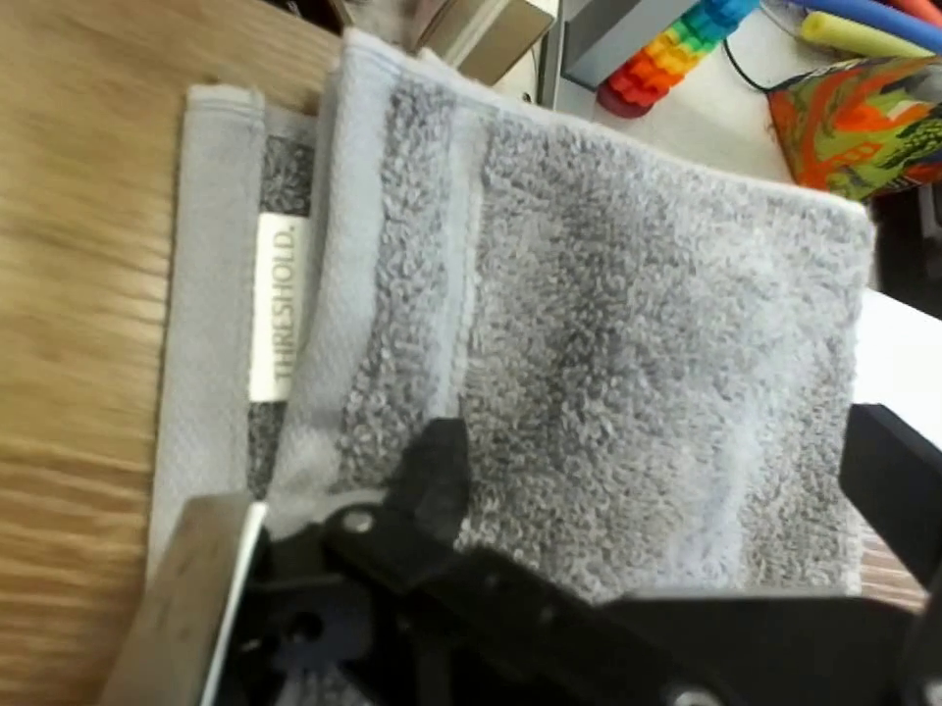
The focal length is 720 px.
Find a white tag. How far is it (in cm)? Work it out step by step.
Position in the image: (285, 236)
Edges: (275, 401), (285, 214)
Size in pixels = sqrt((285 - 275)^2 + (401 - 214)^2) = 187 px
Actual size: about 4.0 cm
Depth = focal length * actual size / size in pixels = 720 * 4.0 / 187 = 15.4 cm
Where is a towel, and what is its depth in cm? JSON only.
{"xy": [591, 295], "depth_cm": 16.2}
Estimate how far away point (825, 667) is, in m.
0.083
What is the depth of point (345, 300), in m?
0.138
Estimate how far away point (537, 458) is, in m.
0.157
